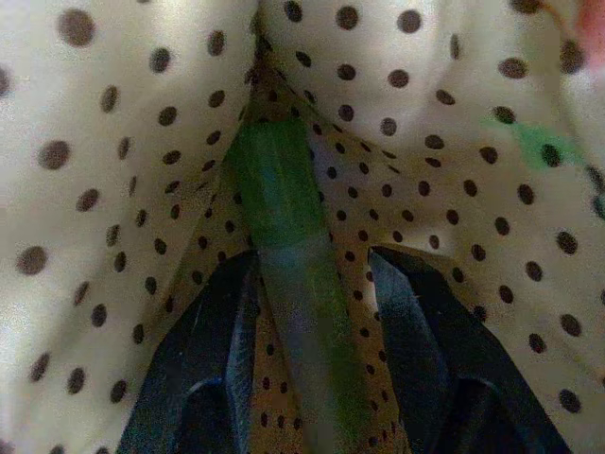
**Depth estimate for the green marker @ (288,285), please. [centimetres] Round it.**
11

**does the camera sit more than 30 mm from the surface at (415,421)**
Yes.

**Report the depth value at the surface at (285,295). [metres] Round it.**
0.12

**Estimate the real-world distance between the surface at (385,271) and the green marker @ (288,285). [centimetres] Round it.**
4

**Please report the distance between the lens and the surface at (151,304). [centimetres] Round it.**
8

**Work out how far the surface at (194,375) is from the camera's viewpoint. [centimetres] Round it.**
6

